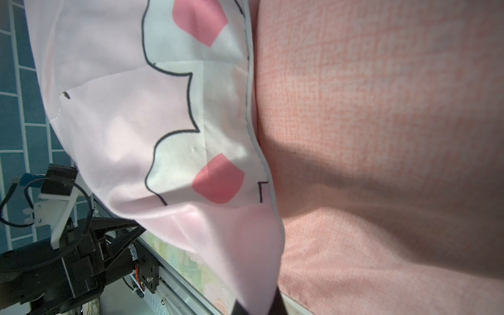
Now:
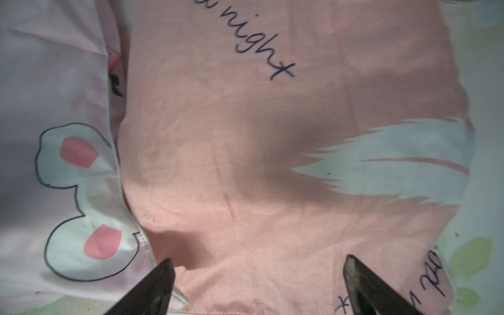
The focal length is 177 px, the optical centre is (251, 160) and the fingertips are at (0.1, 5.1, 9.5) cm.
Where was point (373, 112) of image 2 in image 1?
out of view
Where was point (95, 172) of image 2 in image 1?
[219, 55]
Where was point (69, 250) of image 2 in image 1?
[174, 181]
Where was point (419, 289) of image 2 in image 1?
out of view
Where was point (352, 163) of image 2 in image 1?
out of view
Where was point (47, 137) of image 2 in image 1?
out of view
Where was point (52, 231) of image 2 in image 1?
[155, 144]
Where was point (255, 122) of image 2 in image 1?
out of view
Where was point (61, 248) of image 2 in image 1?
[164, 174]
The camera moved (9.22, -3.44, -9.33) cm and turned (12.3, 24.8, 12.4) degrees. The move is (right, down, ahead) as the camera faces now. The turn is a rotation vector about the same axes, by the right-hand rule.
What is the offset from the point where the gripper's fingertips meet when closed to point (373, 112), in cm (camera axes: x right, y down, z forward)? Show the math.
Same point in image 1: out of view, so can't triangulate
Depth by eye ≈ 14.2 cm
Right of the camera ≈ 9.8 cm
Down from the camera ≈ -3.6 cm
Offset = (right, down, depth) - fingertips = (9.8, -3.6, 14.2) - (0.1, 5.1, 9.5) = (9.7, -8.7, 4.7) cm
Is that point where the fingertips would close? no
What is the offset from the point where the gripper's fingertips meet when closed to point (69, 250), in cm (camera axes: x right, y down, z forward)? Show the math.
Same point in image 1: (174, 181)
Lens distortion: small, but non-square pixels can throw off triangulation
Depth by eye ≈ 16.1 cm
Right of the camera ≈ -16.7 cm
Down from the camera ≈ 7.7 cm
Offset = (right, down, depth) - fingertips = (-16.7, 7.7, 16.1) - (0.1, 5.1, 9.5) = (-16.8, 2.6, 6.6) cm
Is that point where the fingertips would close? no
